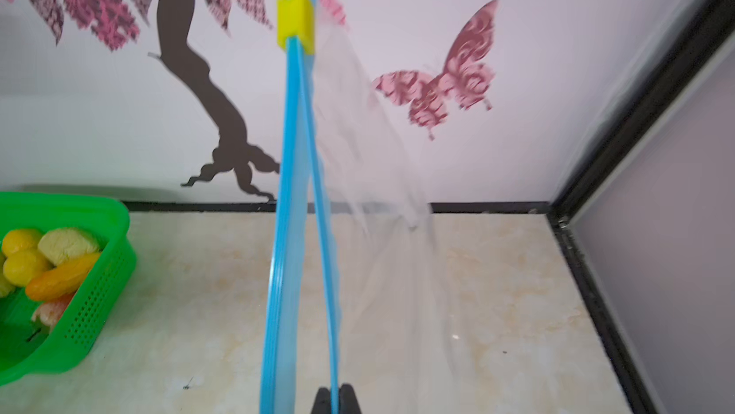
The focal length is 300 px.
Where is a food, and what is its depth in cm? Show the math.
Position in the image: (68, 243)
Endpoints: (61, 228), (73, 259)
Span in the image = √((73 − 61)² + (259 − 228)²) = 33 px
Physical span ≈ 5.4 cm
Distance = focal length × physical span / span in the image = 300 × 5.4 / 33 = 49.1 cm
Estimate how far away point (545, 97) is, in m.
0.44
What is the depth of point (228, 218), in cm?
57.6
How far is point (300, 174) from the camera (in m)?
0.10
